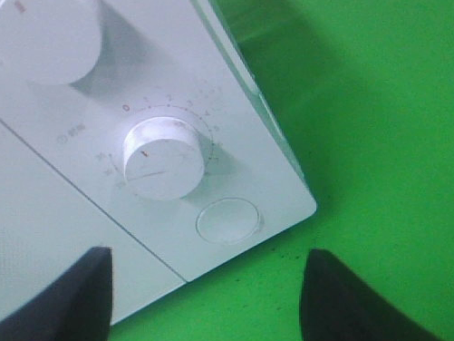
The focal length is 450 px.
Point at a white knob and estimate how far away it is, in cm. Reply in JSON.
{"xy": [163, 156], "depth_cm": 19.7}
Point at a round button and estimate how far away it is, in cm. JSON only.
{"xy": [229, 219], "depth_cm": 24.9}
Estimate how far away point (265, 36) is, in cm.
46.5
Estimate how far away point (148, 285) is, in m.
0.272
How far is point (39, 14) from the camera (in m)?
0.155
